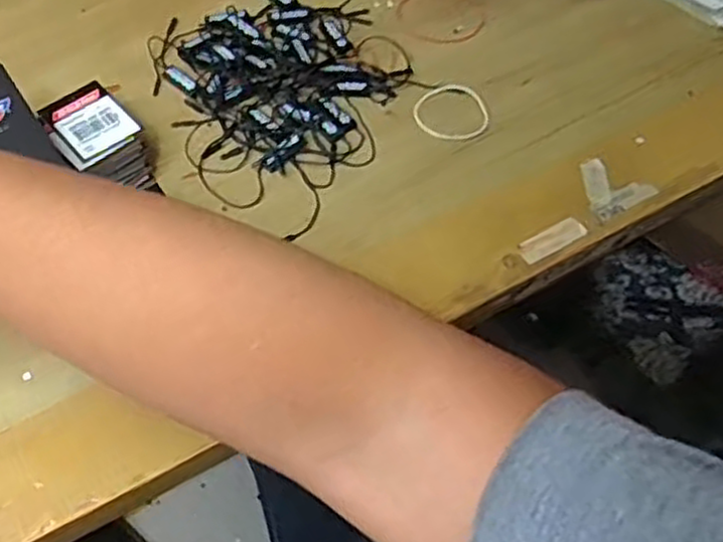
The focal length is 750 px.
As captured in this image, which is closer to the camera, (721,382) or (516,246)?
(516,246)

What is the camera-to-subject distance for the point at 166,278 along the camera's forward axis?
21.0 cm

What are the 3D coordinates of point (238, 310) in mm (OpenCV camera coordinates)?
(-37, 11, 211)

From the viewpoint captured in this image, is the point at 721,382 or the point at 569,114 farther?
the point at 721,382

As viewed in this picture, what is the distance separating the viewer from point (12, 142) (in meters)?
0.333

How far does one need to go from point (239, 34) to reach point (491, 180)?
171mm

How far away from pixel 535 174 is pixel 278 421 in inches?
9.77

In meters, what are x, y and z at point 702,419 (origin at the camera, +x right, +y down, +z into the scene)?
(0.354, 0.162, 0.916)

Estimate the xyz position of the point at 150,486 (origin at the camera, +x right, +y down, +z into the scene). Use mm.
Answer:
(-89, 90, 302)

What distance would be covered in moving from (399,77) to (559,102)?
0.090 m

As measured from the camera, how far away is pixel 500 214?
0.405 m

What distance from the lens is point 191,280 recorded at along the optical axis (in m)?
0.210

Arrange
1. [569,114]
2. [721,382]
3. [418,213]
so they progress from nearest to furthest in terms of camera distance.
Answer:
1. [418,213]
2. [569,114]
3. [721,382]

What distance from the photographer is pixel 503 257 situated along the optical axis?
1.282ft

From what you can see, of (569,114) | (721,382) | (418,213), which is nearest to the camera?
(418,213)

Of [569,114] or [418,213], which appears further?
[569,114]

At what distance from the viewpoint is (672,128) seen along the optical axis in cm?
44.9

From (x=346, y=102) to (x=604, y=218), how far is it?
0.480 ft

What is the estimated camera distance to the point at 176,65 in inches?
17.04

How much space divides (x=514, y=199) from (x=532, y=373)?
0.190 metres

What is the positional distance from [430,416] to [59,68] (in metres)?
0.338

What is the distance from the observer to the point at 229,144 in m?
0.408

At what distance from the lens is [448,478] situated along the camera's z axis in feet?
0.698
